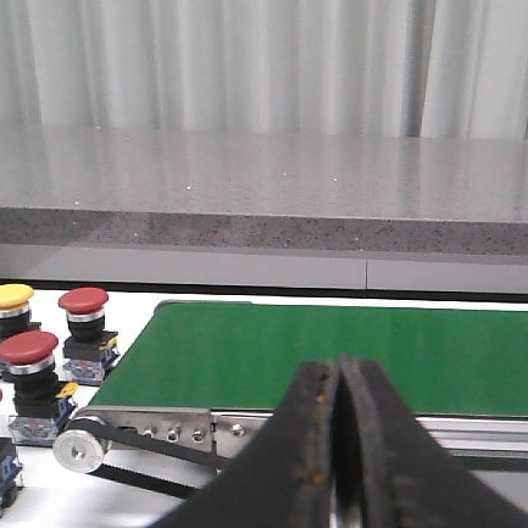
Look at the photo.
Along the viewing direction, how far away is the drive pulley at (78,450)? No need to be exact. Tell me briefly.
Maybe 329 mm.
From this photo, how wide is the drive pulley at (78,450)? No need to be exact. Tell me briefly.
28 mm wide.
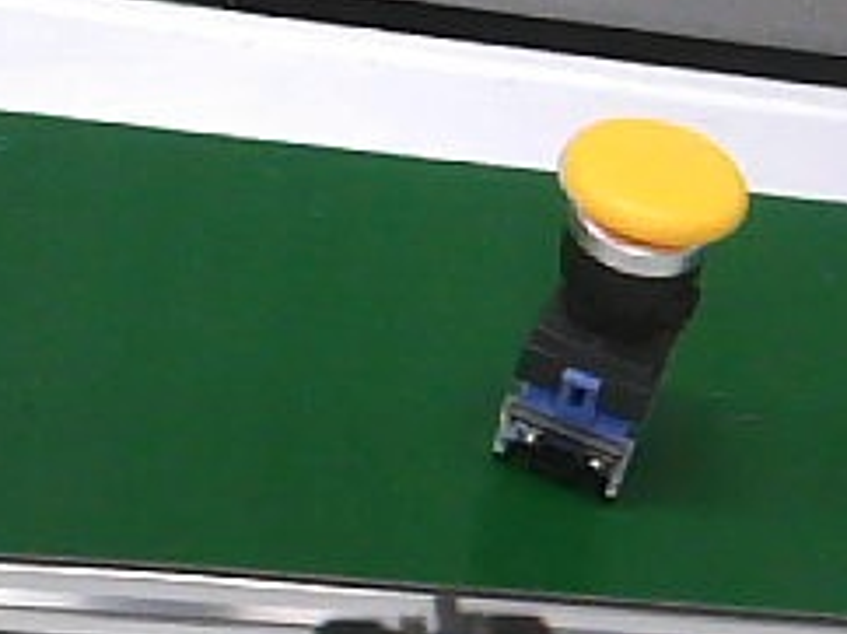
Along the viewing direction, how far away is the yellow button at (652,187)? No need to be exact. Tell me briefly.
Maybe 333 mm.
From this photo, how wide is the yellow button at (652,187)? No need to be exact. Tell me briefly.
37 mm wide.
